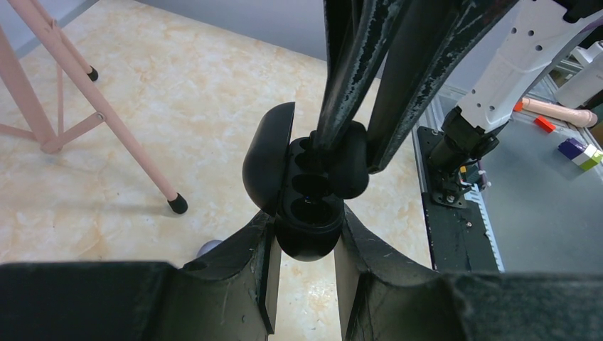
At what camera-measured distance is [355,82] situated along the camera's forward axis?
81 mm

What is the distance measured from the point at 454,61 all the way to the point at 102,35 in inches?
27.39

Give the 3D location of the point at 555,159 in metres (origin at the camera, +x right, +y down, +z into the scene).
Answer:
(0.614, -0.027, 0.748)

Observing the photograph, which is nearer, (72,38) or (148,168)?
(148,168)

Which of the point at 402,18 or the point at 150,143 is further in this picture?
the point at 150,143

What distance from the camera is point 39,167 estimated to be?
15.47 inches

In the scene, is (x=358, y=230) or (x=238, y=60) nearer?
(x=358, y=230)

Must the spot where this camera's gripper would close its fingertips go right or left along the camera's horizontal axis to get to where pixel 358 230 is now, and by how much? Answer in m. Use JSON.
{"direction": "right", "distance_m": 0.017}

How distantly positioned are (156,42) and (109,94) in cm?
17.6

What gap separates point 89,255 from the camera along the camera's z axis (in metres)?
0.35

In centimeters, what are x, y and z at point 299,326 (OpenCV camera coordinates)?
(-0.9, 18.6, 36.5)

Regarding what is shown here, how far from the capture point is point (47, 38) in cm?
25.2

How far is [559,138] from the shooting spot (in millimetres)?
817

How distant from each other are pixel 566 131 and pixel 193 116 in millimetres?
975

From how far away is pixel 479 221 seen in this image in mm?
545

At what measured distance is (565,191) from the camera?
2.216ft

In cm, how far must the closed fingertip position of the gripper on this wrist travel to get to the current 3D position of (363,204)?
36.9

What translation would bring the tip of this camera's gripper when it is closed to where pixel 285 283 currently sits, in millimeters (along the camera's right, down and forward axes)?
(-27, 124, 242)

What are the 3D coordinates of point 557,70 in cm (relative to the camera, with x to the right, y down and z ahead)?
(92.1, -36.6, 111.2)

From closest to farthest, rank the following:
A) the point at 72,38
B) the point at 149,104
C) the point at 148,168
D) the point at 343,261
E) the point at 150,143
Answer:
the point at 343,261 → the point at 148,168 → the point at 150,143 → the point at 149,104 → the point at 72,38

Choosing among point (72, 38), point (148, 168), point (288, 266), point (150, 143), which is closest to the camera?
point (148, 168)

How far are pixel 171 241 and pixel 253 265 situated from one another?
35.0 centimetres

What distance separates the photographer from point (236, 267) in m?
0.07

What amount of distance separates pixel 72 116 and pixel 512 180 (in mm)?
816

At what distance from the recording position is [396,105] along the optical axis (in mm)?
85

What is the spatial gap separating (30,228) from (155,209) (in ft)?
0.43

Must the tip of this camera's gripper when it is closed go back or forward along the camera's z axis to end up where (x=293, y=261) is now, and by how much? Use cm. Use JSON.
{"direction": "forward", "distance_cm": 26.3}
